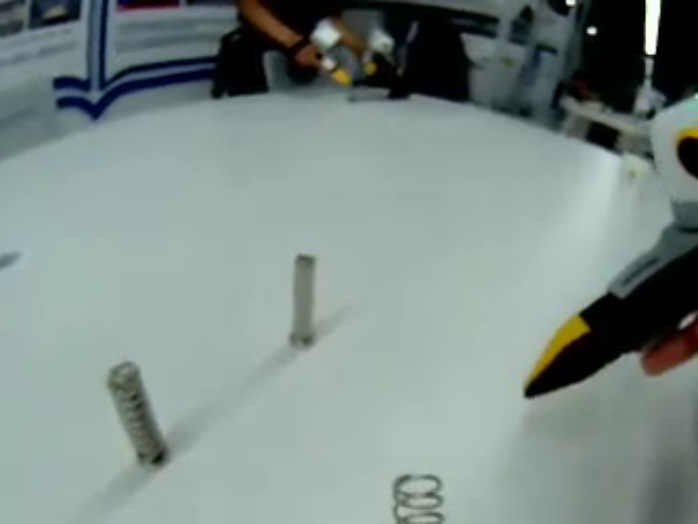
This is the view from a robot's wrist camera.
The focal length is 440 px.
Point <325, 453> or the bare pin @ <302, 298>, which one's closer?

point <325, 453>

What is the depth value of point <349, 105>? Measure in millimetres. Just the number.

1203

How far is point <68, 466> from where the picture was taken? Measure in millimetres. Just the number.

177

